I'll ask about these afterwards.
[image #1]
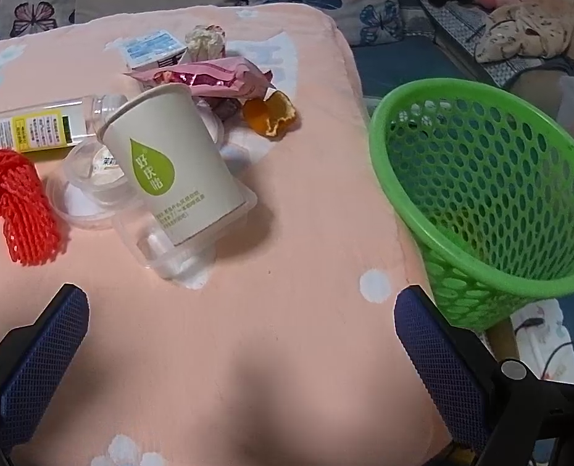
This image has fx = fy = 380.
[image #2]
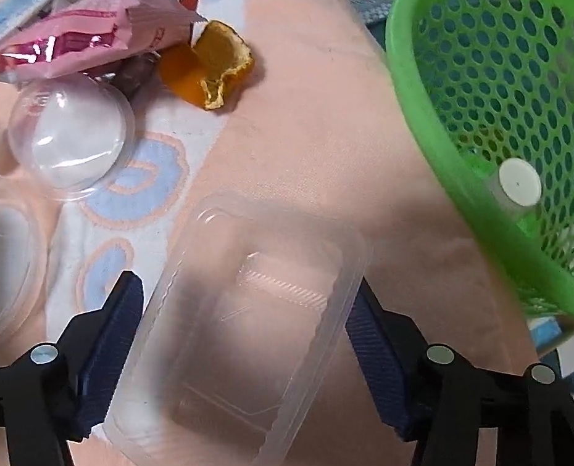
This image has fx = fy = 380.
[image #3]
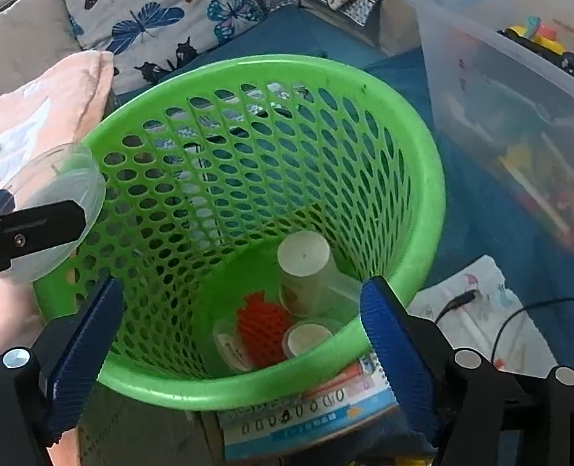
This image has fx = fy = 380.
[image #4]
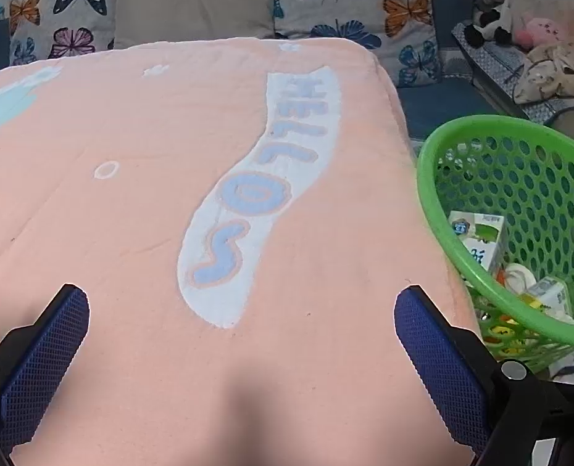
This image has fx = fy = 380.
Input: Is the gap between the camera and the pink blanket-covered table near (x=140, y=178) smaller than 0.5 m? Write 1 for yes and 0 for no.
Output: 1
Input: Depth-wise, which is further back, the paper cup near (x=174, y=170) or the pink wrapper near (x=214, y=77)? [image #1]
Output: the pink wrapper
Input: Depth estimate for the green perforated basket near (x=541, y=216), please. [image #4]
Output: 0.398 m
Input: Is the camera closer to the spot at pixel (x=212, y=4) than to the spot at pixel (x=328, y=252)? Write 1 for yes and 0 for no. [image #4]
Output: 0
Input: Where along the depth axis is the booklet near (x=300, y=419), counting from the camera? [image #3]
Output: 0.364 m
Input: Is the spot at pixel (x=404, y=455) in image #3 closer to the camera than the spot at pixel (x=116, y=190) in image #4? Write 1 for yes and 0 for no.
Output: 0
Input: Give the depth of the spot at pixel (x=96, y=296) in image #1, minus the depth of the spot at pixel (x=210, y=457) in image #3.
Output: -0.087 m
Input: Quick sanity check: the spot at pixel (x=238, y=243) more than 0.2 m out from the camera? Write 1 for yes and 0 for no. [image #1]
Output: 1
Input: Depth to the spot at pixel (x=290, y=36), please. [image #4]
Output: 1.131 m
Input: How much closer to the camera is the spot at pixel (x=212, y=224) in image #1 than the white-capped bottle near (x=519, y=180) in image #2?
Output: 0.103 m
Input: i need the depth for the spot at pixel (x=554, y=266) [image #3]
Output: 0.417 m
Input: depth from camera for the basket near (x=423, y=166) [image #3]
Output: 0.203 m
